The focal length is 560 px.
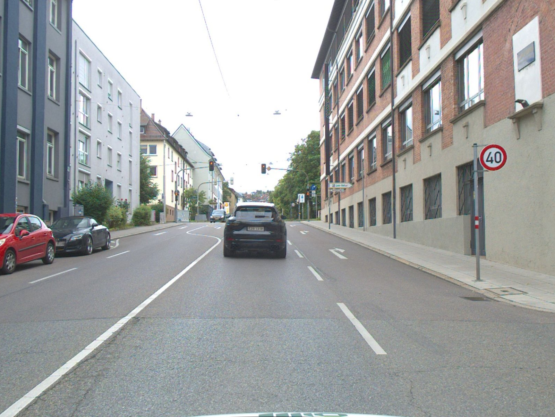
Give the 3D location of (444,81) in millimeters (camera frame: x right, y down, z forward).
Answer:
(6069, -4376, 20320)

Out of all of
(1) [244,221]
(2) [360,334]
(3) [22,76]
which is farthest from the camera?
(3) [22,76]

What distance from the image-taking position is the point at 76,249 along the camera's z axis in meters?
19.3

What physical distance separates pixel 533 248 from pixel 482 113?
15.4 feet

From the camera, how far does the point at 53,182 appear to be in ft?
91.3

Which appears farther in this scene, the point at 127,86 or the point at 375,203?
the point at 127,86

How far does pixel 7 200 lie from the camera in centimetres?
2231

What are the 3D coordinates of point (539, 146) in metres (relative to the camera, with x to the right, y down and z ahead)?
(6.25, -1.41, 13.41)

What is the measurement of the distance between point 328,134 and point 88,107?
21.0 metres

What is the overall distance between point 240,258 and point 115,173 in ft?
114

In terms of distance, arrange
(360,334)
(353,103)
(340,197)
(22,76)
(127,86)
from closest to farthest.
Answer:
1. (360,334)
2. (22,76)
3. (353,103)
4. (340,197)
5. (127,86)

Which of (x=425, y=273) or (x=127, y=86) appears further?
(x=127, y=86)

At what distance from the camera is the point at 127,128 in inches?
2124

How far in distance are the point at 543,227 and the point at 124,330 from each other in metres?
10.4

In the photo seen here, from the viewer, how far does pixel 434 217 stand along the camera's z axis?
869 inches

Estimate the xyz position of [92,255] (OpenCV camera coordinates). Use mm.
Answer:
(-6602, 1606, 19946)

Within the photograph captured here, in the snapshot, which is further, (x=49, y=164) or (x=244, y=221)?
(x=49, y=164)

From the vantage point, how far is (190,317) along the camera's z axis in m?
8.01

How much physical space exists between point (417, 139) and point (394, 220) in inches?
197

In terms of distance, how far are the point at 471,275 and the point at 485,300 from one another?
10.8ft

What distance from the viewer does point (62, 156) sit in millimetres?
29143

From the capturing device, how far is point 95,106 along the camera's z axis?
43590 millimetres

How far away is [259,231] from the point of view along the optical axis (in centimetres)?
1660
